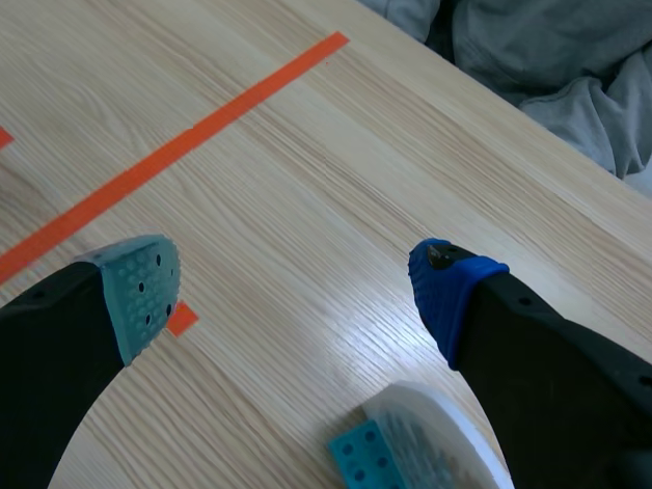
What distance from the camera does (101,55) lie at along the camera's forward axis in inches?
15.40

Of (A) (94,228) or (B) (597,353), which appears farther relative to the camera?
(A) (94,228)

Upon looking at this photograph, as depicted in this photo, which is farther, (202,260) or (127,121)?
(127,121)

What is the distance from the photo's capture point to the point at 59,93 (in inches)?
14.33

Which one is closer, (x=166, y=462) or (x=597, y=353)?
(x=597, y=353)

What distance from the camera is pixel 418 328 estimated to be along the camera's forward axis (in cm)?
32.1

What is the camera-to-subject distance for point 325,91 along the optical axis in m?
0.418

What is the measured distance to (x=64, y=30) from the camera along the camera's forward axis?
0.398 m

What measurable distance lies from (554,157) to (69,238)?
465mm

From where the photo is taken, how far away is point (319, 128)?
0.395 meters

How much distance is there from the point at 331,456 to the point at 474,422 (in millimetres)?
109

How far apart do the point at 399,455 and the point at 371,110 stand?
12.42 inches

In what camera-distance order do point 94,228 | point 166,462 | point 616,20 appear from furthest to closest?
1. point 616,20
2. point 94,228
3. point 166,462

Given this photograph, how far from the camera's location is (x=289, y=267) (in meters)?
0.327

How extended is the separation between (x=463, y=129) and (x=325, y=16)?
8.34 inches

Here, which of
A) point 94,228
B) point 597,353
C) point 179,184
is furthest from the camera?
point 179,184

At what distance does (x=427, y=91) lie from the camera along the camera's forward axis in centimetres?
44.1

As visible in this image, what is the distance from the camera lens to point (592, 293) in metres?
0.361

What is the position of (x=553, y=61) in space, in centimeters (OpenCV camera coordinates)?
(29.8, -24.0, 52.0)

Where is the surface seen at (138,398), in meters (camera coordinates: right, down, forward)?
(-0.124, 0.102, 0.269)

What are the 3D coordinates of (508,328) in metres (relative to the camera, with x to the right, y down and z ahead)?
(0.039, 0.018, 0.086)

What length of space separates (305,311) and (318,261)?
0.145ft

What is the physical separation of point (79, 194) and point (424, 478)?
32.4 cm
